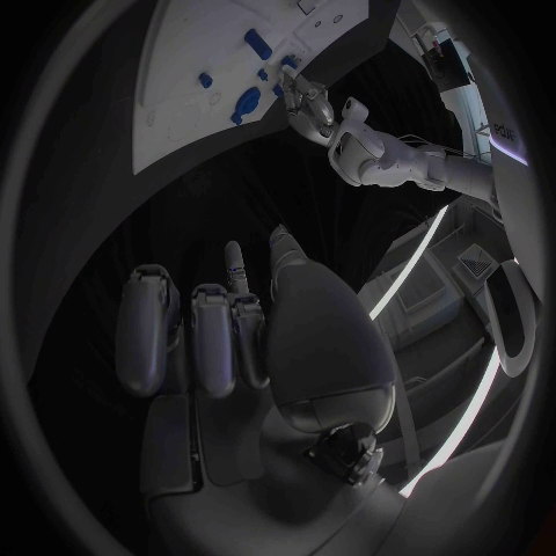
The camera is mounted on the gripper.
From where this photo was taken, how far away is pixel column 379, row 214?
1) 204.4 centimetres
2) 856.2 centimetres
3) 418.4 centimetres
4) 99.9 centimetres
4
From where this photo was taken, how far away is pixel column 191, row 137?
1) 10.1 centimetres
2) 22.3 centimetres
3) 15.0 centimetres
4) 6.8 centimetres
2
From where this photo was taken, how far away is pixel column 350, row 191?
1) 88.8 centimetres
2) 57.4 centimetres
1
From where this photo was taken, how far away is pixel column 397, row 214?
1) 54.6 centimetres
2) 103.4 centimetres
2
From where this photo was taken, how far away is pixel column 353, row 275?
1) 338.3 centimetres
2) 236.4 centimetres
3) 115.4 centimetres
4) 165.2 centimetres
3
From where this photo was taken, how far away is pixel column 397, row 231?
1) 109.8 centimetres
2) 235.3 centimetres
1
